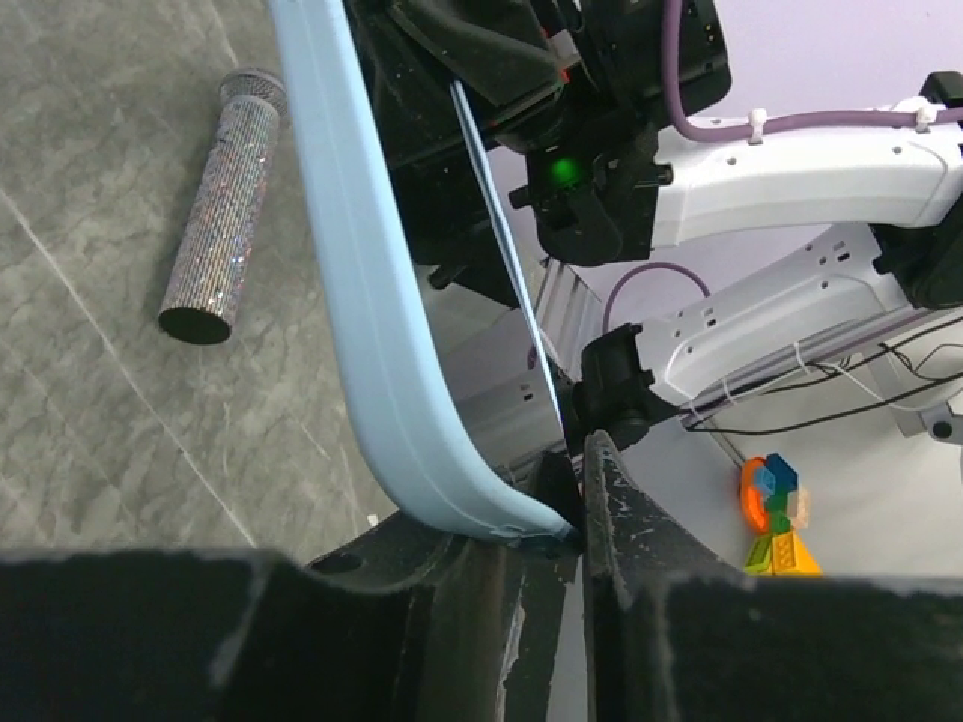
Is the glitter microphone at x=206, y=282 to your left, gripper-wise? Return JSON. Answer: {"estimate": true}
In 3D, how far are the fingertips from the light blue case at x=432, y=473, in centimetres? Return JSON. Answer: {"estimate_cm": 7.7}
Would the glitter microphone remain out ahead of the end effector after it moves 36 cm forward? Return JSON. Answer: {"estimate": false}
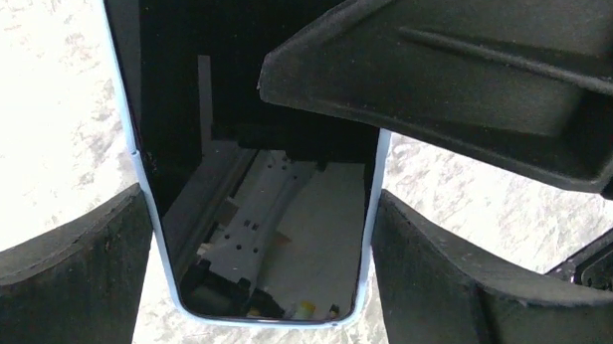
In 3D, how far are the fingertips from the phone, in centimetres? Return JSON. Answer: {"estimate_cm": 2.1}
